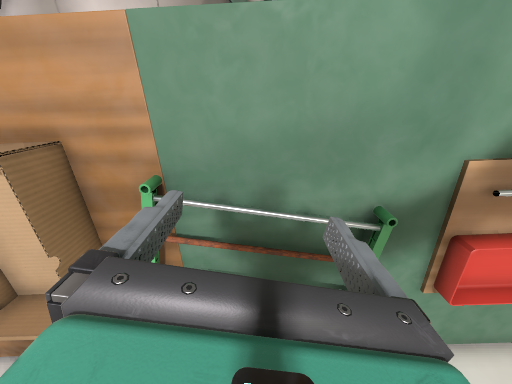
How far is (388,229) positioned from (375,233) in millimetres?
22

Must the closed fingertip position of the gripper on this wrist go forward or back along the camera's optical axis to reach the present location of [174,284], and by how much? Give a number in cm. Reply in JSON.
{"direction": "back", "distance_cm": 9.7}

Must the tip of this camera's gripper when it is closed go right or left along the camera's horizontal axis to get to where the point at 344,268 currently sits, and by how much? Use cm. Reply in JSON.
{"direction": "right", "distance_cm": 5.4}

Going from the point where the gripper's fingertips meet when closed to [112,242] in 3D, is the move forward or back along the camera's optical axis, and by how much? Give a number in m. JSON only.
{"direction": "back", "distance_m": 0.069}

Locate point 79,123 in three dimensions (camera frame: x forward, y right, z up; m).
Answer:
(0.296, -0.244, 0.095)

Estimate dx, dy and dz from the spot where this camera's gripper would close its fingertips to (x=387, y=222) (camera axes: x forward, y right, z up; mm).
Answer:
(148, 192, -27)

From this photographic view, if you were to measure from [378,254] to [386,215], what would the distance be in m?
0.067

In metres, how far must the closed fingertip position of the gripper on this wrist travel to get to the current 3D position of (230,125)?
0.177

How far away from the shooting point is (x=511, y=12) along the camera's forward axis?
248mm

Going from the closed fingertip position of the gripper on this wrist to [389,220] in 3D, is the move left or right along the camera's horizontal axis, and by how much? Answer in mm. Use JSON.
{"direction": "right", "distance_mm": 194}

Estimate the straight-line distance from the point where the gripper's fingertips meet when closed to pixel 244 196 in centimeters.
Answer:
17.7

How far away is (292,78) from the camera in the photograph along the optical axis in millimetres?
274

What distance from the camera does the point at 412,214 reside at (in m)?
0.352

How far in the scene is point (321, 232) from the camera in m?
0.366

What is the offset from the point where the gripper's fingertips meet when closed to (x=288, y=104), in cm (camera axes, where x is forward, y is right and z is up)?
(12.3, 4.3, 13.5)

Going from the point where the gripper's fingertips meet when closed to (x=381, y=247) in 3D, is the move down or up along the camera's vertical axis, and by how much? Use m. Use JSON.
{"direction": "down", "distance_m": 0.069}

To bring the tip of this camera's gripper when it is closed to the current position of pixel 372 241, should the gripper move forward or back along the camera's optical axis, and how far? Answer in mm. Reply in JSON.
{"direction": "forward", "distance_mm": 180}

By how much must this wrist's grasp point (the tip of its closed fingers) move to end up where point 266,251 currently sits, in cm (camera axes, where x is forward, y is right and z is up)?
(17.9, 1.7, -7.7)

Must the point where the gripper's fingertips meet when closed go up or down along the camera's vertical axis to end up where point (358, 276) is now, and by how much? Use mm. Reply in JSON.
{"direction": "down", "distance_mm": 27}
